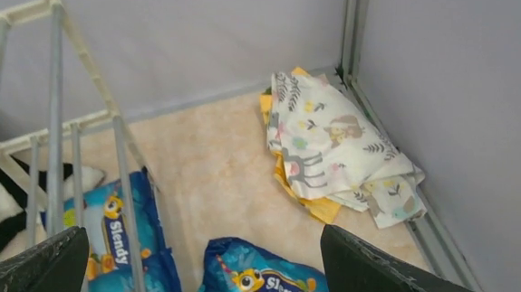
Q: Longest visible extent of the patterned cloth located at column 345, row 167?
(a) 113 cm
(b) 15 cm
(c) 29 cm
(d) 58 cm
A: c
